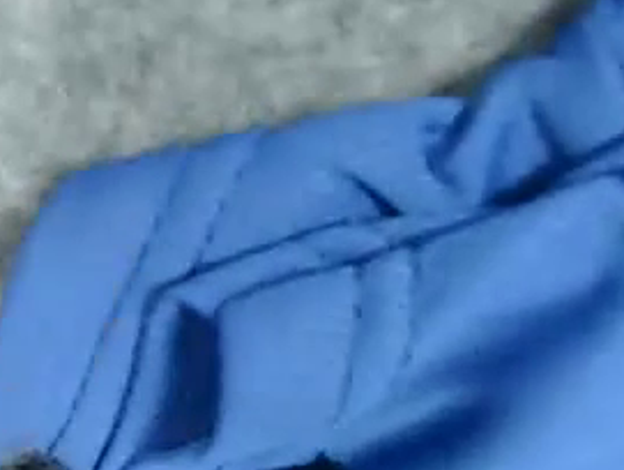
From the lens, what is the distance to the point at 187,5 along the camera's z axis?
0.096 m

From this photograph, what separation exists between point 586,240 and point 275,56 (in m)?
0.034

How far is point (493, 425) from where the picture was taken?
11.0cm

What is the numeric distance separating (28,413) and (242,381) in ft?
0.079

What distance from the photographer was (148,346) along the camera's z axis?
10.8cm

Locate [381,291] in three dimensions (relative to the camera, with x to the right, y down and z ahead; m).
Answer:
(0.007, 0.006, 0.106)

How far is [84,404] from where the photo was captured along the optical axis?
0.110 metres

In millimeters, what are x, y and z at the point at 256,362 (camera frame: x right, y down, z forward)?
(-6, 13, 108)

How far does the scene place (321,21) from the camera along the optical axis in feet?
0.320

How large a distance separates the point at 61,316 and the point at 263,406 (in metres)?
0.023

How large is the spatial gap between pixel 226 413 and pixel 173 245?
19 millimetres

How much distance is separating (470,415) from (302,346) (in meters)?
0.019

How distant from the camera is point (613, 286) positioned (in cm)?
10.7

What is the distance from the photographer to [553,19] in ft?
0.335

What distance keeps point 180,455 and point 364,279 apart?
27 mm

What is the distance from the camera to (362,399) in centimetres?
11.0

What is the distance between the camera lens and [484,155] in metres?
0.103

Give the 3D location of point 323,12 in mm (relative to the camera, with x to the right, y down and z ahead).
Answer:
(1, -20, 97)
